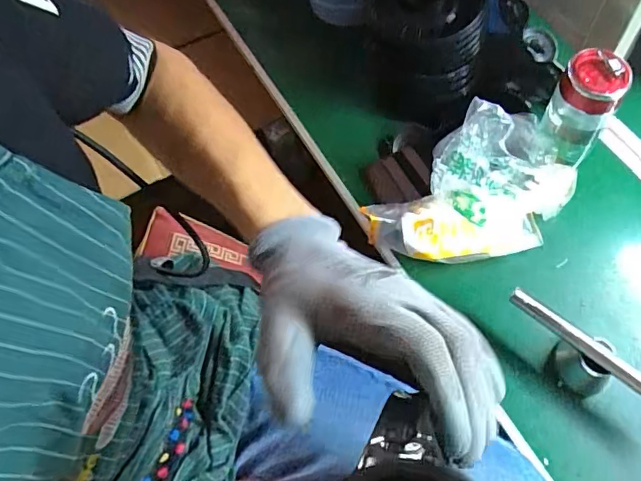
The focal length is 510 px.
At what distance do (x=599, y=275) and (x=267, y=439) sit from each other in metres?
0.402

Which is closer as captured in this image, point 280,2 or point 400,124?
point 400,124

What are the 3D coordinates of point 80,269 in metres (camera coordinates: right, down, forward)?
(-0.128, 0.013, 0.311)

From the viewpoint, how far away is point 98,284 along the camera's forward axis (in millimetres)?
328

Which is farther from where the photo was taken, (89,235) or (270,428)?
(270,428)

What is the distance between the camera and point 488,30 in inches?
27.02

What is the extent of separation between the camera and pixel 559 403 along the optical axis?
1.743 feet

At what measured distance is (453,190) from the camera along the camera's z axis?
51.3 cm

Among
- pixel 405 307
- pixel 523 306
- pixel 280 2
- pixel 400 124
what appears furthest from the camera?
pixel 280 2

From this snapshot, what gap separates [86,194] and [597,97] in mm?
458

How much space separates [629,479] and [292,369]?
0.437 metres

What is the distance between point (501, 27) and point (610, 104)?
0.920 ft

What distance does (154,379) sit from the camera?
47.0 cm

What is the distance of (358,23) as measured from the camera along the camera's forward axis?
720mm

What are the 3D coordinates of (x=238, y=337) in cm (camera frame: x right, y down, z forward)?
(-7.2, 9.0, 52.4)

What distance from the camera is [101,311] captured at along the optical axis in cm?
33.3

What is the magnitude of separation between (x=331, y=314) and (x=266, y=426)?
285mm

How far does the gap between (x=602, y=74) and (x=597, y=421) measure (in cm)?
36.5

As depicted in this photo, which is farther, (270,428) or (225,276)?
(225,276)

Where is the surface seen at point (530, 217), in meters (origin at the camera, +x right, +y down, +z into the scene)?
(0.245, -0.026, 0.558)

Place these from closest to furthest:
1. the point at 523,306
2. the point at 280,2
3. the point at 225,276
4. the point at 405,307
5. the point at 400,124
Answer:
the point at 405,307 → the point at 523,306 → the point at 225,276 → the point at 400,124 → the point at 280,2

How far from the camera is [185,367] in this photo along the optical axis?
48.3 centimetres

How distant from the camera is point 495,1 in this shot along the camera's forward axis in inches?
26.17
